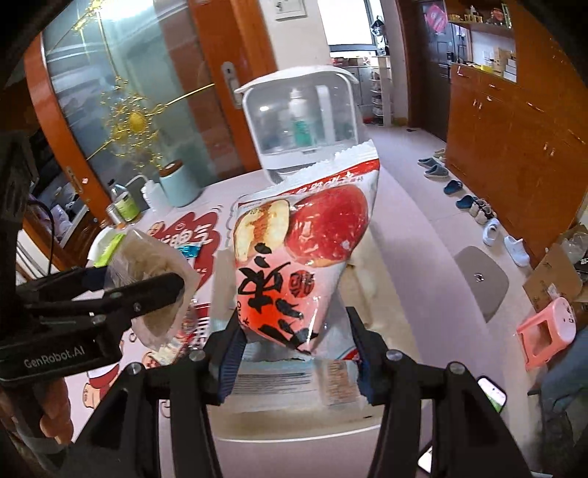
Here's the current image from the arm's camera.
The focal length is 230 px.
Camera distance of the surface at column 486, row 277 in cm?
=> 59.7 centimeters
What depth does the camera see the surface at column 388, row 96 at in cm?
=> 227.0 centimeters
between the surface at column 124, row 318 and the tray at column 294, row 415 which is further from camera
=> the tray at column 294, row 415
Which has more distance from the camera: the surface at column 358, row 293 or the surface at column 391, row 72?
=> the surface at column 391, row 72
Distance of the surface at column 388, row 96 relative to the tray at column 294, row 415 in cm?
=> 331.0 centimeters
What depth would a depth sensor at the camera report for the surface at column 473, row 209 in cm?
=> 126.3 centimeters
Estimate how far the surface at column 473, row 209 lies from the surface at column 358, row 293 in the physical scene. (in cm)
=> 159.6 centimeters
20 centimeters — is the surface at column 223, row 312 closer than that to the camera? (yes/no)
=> no
